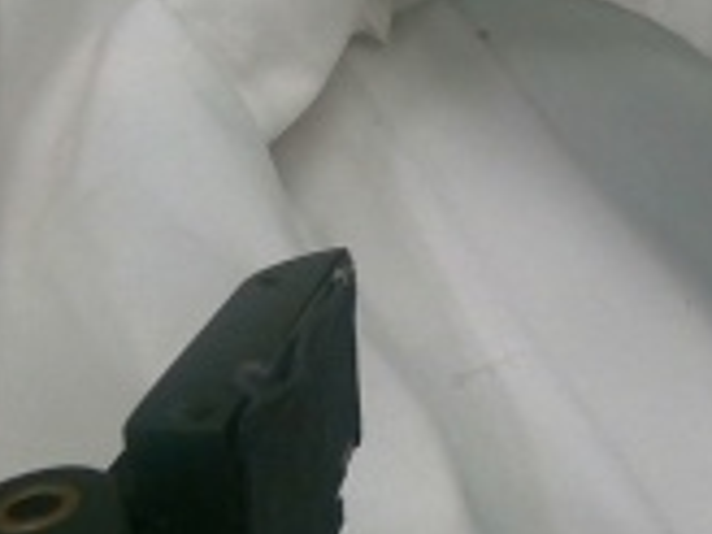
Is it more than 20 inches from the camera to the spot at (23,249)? no
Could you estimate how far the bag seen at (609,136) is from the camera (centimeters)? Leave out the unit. 24.1
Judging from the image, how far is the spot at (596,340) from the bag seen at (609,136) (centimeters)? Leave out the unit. 5.9
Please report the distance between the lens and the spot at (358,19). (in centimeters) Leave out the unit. 26.5
